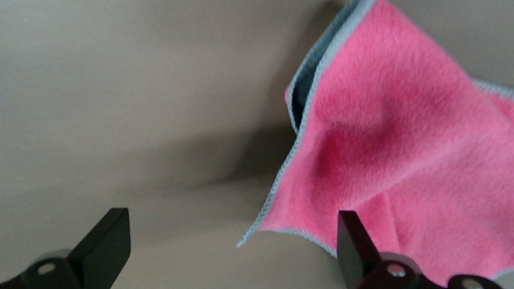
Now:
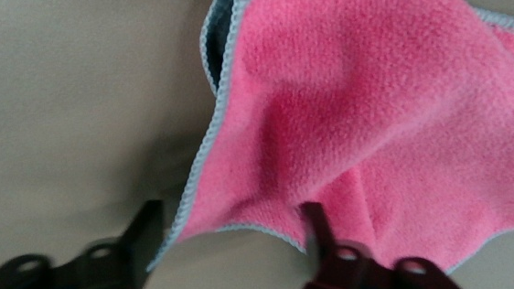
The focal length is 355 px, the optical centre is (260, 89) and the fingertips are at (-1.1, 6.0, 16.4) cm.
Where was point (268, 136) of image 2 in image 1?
[322, 162]
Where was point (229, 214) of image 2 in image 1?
[288, 220]
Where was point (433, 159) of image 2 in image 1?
[447, 195]
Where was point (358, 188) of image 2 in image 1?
[388, 210]
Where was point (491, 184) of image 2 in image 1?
[496, 222]
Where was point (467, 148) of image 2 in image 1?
[475, 188]
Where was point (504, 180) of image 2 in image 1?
[507, 219]
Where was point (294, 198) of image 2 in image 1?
[340, 210]
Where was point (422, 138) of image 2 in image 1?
[438, 176]
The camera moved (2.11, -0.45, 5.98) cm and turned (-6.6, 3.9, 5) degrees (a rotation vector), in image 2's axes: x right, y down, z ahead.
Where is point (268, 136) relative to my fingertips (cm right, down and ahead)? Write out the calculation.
Same point in image 1: (322, 162)
Lens distortion: small
With the camera's turn undone = (322, 162) rotated by (6.6, -3.9, -5) degrees = (301, 115)
Parallax in x = 301 - 268 = 33 px
Pixels from centre = 301 - 260 = 41 px
Depth = (focal length * move right - pixels from centre * move ahead) / parallax = (355 * 2.11 - 41 * 5.98) / 33 = (749.05 - 245.18) / 33 = 503.87 / 33 = 15.3 cm
Right of the camera = (x - centre x) * depth / focal length = (268 - 260) * 15.3 / 355 = 0.3 cm
Down from the camera = (y - centre y) * depth / focal length = (136 - 89) * 15.3 / 355 = 2.0 cm
Offset = (right, down, depth) - fingertips = (0.3, 2.0, 15.3) - (-1.1, 6.0, 16.4) = (1.4, -4.0, -1.1) cm
Between the fingers? no
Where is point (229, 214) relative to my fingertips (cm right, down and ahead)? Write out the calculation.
Same point in image 1: (288, 220)
Lens distortion: small
With the camera's turn undone = (288, 220) rotated by (6.6, -3.9, -5) degrees = (272, 173)
Parallax in x = 272 - 229 = 43 px
Pixels from centre = 272 - 260 = 12 px
Depth = (focal length * move right - pixels from centre * move ahead) / parallax = (355 * 2.11 - 12 * 5.98) / 43 = (749.05 - 71.76) / 43 = 677.29 / 43 = 15.8 cm
Right of the camera = (x - centre x) * depth / focal length = (229 - 260) * 15.8 / 355 = -1.4 cm
Down from the camera = (y - centre y) * depth / focal length = (214 - 89) * 15.8 / 355 = 5.6 cm
Offset = (right, down, depth) - fingertips = (-1.4, 5.6, 15.8) - (-1.1, 6.0, 16.4) = (-0.3, -0.4, -0.6) cm
Between the fingers? yes
